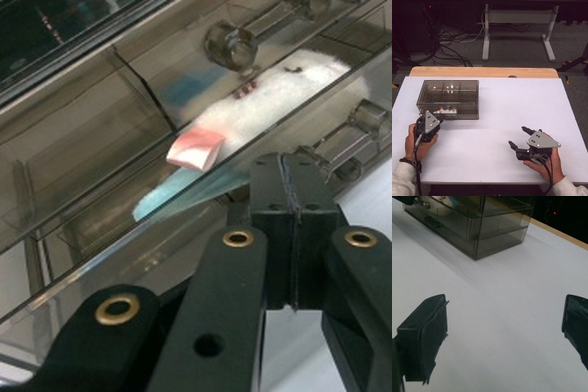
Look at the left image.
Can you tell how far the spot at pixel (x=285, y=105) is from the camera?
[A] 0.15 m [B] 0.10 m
B

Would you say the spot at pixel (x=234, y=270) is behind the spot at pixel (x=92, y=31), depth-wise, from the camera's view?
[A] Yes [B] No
B

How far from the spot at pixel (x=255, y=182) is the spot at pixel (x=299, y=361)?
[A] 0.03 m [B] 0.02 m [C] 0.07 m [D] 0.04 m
C

